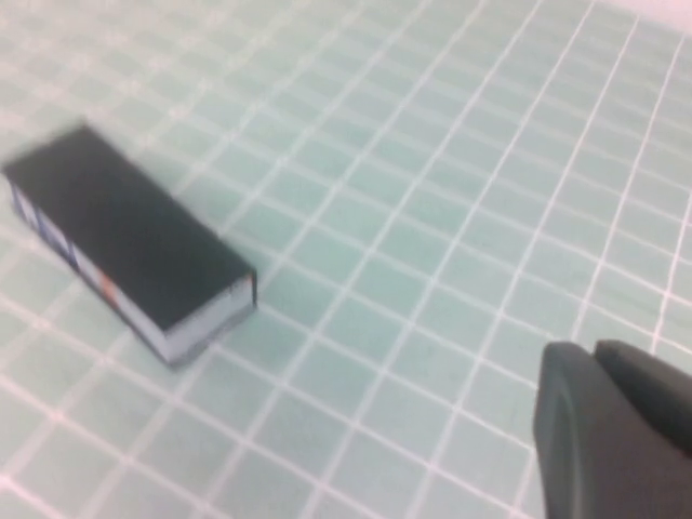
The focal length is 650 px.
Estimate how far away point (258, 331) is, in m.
0.409
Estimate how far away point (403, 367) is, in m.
0.404
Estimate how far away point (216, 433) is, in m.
0.364
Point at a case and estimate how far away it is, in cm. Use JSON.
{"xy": [124, 241], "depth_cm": 39.5}
